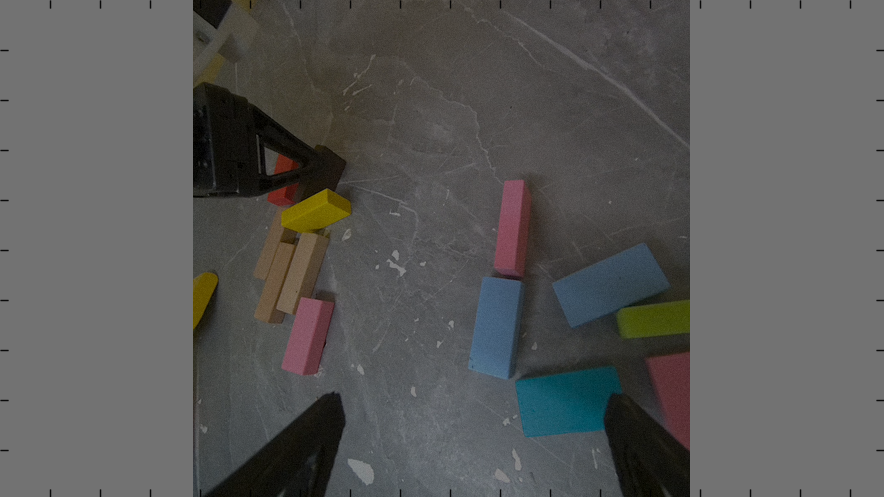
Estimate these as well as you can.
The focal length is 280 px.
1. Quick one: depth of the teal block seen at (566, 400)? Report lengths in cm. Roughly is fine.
Around 16 cm
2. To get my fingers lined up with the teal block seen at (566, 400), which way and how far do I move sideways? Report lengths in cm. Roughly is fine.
Right: 6 cm
